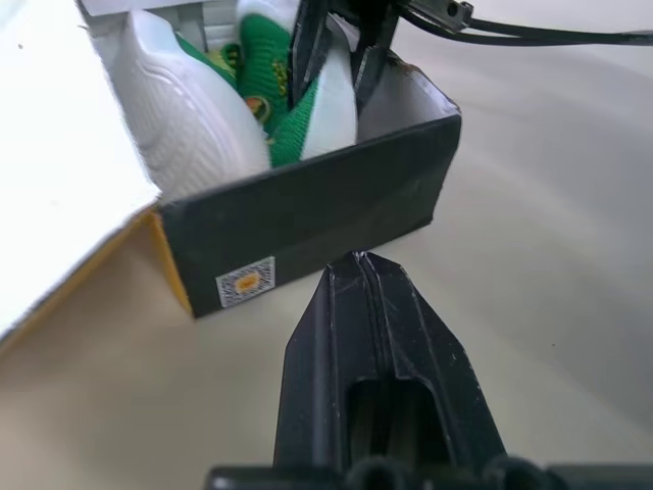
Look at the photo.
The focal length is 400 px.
what's the real distance the shoes @ (259, 98) to point (244, 303)
Tell me briefly. I get 0.095 m.
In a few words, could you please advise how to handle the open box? Hold its sides, keep it upright
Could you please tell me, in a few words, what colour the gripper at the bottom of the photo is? Black
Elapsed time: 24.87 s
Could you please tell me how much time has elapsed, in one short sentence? The elapsed time is 24.87 seconds.
Depth reading at point (388, 49)? Tell me briefly. Its depth is about 0.186 m.
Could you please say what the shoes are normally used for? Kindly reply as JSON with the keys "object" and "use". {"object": "shoes", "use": "worn on the feet for protection and comfort when walking"}
Guess how far point (283, 200) is from the lens. Tell me briefly. It's roughly 0.144 m from the lens.
Find the depth of the shoes @ (259, 98). Tell me briefly. Roughly 0.187 m from the viewpoint.
